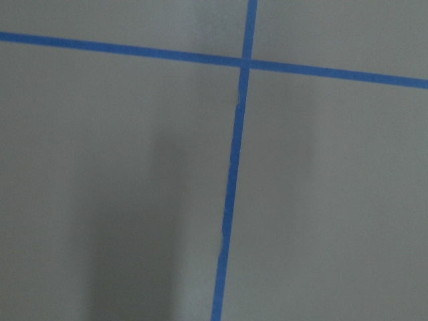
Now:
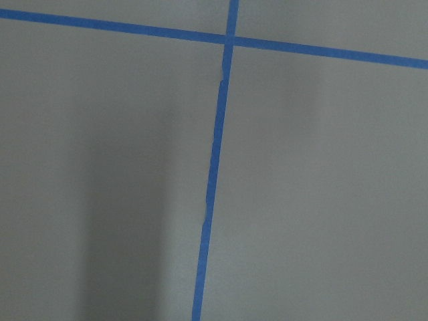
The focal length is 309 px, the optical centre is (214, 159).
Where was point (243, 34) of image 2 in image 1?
[260, 57]
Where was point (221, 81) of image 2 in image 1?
[237, 105]
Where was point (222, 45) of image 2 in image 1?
[238, 69]
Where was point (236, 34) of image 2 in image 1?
[252, 57]
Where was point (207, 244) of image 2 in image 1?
[225, 280]
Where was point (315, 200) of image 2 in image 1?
[340, 230]
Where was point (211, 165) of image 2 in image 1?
[228, 193]
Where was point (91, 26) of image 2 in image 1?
[103, 50]
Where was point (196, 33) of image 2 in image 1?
[211, 56]
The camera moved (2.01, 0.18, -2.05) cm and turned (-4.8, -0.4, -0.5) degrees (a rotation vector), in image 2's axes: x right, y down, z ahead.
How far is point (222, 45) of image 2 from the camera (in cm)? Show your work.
Same point in image 1: (238, 69)
Lens distortion: small
Without the rotation = (238, 69) rotated by (4.8, 0.4, 0.5) degrees = (242, 40)
Disparity in x = 242 - 222 = 20 px
Pixels from centre = 242 - 214 = 28 px
Depth = (focal length × move right - pixels from centre × move ahead) / disparity = (309 × 2.01 - 28 × (-2.05)) / 20 = (621.09 - (-57.4)) / 20 = 678.49 / 20 = 33.9 cm
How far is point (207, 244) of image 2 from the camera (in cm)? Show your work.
Same point in image 1: (225, 280)
Lens distortion: small
Without the rotation = (225, 280) rotated by (4.8, 0.4, 0.5) degrees = (226, 251)
Disparity in x = 226 - 207 = 19 px
Pixels from centre = 226 - 214 = 12 px
Depth = (focal length × move right - pixels from centre × move ahead) / disparity = (309 × 2.01 - 12 × (-2.05)) / 19 = (621.09 - (-24.6)) / 19 = 645.69 / 19 = 34.0 cm
